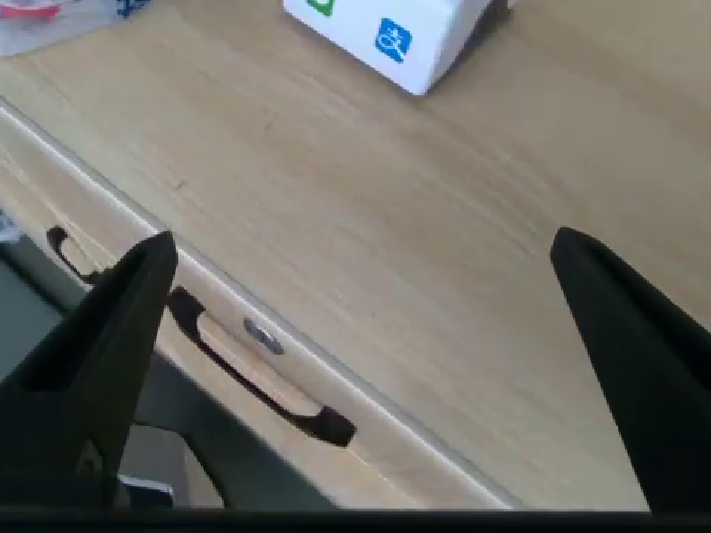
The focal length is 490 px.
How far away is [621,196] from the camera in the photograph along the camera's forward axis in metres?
0.258

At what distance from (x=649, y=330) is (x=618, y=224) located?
7.20 inches

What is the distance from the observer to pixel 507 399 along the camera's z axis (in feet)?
0.664

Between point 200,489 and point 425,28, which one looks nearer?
point 425,28

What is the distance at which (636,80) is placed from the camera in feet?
0.982

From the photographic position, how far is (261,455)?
997 millimetres

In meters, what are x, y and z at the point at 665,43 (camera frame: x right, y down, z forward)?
(0.203, -0.146, 0.321)

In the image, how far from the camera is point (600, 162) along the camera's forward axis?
265mm

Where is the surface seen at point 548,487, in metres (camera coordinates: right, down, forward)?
(0.076, 0.087, 0.191)

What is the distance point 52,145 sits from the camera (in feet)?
0.690

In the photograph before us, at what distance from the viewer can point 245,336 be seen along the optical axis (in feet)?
0.741

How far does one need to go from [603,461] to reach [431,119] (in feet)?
0.583

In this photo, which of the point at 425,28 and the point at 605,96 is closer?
the point at 425,28

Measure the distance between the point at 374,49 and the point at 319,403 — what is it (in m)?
0.172

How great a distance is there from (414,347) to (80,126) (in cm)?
18.2

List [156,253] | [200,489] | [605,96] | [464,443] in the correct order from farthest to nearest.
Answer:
[200,489] > [605,96] > [464,443] > [156,253]

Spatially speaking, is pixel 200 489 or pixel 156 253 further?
pixel 200 489

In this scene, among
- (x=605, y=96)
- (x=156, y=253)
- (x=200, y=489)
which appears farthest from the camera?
(x=200, y=489)

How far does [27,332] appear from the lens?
1034mm

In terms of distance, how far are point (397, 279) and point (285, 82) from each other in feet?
0.393

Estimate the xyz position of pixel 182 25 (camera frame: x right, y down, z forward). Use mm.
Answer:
(-92, -129, 252)

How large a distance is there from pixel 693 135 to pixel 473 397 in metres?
0.218

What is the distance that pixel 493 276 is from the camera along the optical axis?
8.80 inches
